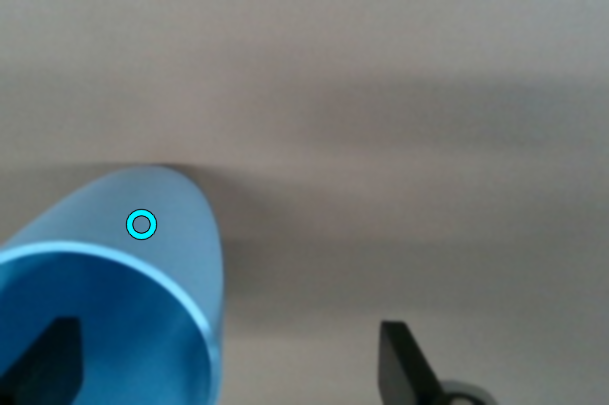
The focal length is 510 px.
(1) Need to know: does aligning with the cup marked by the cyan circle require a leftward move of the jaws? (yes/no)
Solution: Yes
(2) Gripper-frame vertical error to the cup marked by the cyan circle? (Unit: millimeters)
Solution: Up: 38 mm
